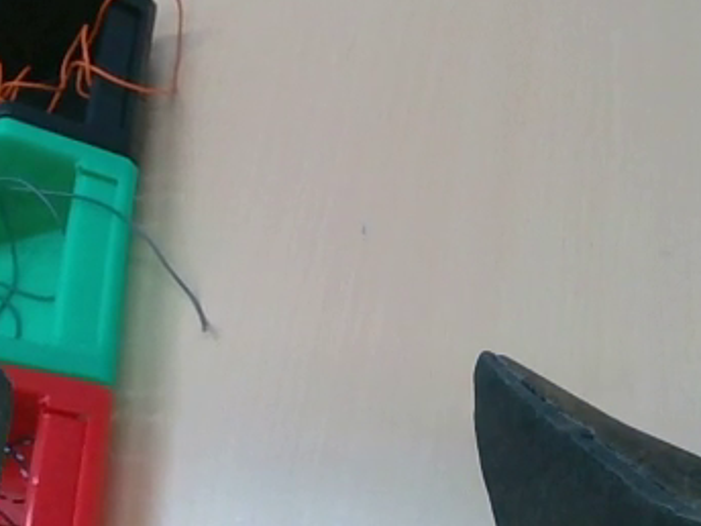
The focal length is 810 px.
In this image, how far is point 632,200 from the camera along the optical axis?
13.21 inches

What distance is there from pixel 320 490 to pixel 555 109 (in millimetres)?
195

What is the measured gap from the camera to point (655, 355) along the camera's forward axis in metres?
0.301

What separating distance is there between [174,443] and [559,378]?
159 mm

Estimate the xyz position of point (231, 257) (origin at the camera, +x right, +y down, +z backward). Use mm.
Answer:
(-57, -2, -379)

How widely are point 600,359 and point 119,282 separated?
204 mm

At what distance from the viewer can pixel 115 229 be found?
36.8cm

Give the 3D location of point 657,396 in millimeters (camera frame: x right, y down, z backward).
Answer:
(107, 47, -294)

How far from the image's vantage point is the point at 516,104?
1.235ft

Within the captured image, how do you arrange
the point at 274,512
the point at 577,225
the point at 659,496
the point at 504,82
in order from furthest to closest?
the point at 504,82
the point at 577,225
the point at 274,512
the point at 659,496

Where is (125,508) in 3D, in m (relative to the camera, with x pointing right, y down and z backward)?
(-0.094, 0.103, -0.328)

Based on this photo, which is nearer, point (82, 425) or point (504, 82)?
point (82, 425)

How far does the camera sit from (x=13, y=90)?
1.524 feet

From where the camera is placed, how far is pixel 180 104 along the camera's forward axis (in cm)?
44.3

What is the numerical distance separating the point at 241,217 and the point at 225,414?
10.1 cm

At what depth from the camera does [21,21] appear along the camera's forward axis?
44.9cm

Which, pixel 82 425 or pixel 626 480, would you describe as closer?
pixel 626 480

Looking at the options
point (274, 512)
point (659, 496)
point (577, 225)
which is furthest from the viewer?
point (577, 225)

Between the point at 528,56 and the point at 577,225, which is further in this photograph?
the point at 528,56

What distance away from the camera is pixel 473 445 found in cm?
30.2

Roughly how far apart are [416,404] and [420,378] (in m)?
0.011

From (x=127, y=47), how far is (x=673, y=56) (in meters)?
0.271

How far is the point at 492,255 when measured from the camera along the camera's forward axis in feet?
1.117
